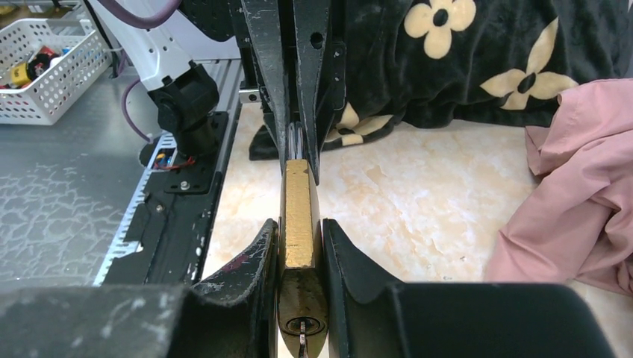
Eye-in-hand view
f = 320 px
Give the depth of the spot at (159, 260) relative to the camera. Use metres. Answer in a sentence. The camera is 0.425 m from the spot at (159, 260).
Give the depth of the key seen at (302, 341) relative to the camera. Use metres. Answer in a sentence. The camera is 0.110 m from the key seen at (302, 341).
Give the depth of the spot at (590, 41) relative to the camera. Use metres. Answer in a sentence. The camera is 0.490 m from the spot at (590, 41).
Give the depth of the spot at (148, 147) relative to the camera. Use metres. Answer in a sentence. The camera is 0.568 m from the spot at (148, 147).
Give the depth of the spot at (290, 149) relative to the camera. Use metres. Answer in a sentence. The camera is 0.179 m from the spot at (290, 149).
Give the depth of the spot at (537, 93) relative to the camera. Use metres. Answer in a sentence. The camera is 0.529 m from the spot at (537, 93).
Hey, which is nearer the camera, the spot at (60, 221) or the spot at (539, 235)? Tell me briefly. Should be the spot at (539, 235).
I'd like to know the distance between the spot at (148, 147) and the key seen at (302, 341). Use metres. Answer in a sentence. The distance is about 0.556 m.
